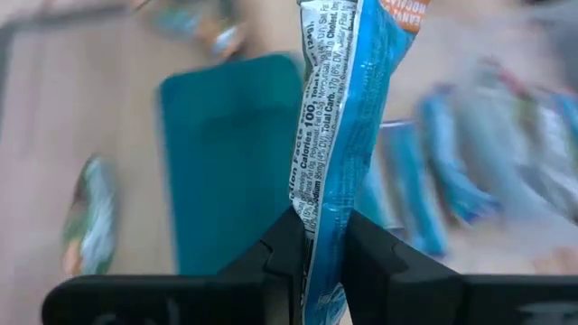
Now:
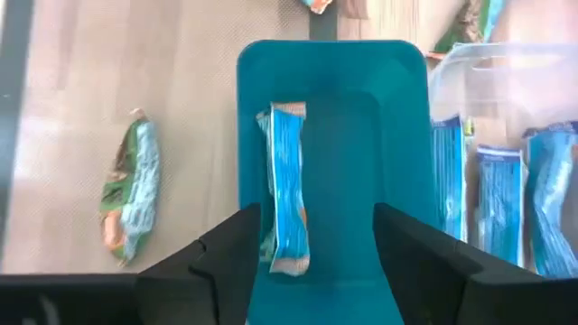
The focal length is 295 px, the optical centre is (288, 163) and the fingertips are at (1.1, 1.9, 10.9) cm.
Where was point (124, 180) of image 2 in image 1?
[83, 215]
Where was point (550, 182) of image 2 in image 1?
[439, 135]
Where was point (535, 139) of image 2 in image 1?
[424, 105]
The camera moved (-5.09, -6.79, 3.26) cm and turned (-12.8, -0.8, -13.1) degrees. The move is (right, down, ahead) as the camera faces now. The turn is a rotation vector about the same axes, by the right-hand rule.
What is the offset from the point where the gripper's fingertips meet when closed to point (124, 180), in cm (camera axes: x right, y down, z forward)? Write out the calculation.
Match in image 1: (83, 215)
Lens distortion: small
Corrected for the turn = (83, 215) rotated by (12.8, 0.8, 13.1) degrees = (89, 102)
Disparity in y = 102 - 180 = -78 px
Pixels from centre = 102 - 163 = -61 px
Depth = (focal length × move down - pixels from centre × move ahead) / disparity = (295 × (-6.79) - (-61) × 3.26) / (-78) = (-2003.05 - (-198.86)) / (-78) = -1804.19 / (-78) = 23.1 cm
Right of the camera ≈ -13.0 cm
Down from the camera ≈ 1.3 cm
From the fingertips = (right, down, depth) - fingertips = (-13.0, 1.3, 23.1) - (1.1, 1.9, 10.9) = (-14.1, -0.6, 12.2) cm
Between the fingers? no
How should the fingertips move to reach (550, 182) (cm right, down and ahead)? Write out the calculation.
Match in image 1: (439, 135)
Lens distortion: small
Corrected for the turn = (439, 135) rotated by (12.8, 0.8, 13.1) degrees = (460, 104)
Disparity in x = 460 - 550 = -90 px
Pixels from centre = 460 - 288 = 172 px
Depth = (focal length × move right - pixels from centre × move ahead) / disparity = (295 × (-5.09) - 172 × 3.26) / (-90) = (-1501.55 - 560.72) / (-90) = -2062.27 / (-90) = 22.9 cm
Right of the camera ≈ 20.6 cm
Down from the camera ≈ 1.5 cm
From the fingertips = (right, down, depth) - fingertips = (20.6, 1.5, 22.9) - (1.1, 1.9, 10.9) = (19.5, -0.4, 12.0) cm
Between the fingers? no
